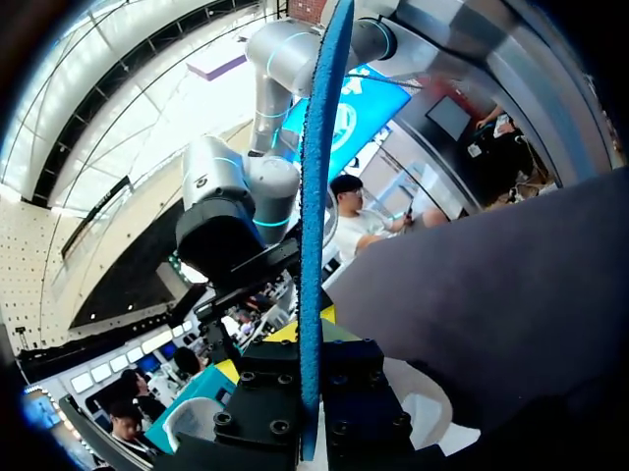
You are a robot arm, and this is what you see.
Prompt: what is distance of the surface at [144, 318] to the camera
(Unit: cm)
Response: 441.2 cm

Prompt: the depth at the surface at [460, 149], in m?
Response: 1.343 m

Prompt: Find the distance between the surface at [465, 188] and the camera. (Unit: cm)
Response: 137.1 cm

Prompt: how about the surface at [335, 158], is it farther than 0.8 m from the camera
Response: Yep

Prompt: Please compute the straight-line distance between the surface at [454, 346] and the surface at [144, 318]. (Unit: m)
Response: 7.098 m

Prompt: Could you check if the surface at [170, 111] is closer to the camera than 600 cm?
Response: Yep

